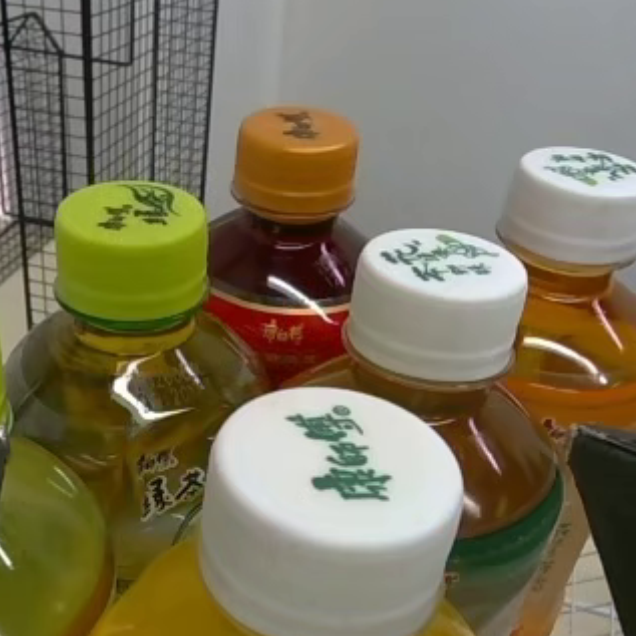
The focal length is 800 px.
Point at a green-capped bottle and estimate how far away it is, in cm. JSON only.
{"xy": [127, 382], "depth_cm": 16.4}
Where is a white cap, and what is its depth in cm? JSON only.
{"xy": [332, 488], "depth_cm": 8.6}
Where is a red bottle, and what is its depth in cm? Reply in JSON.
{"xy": [283, 251], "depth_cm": 20.6}
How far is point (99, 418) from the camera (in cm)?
16.4
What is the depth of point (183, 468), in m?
0.166
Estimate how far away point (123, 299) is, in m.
0.154
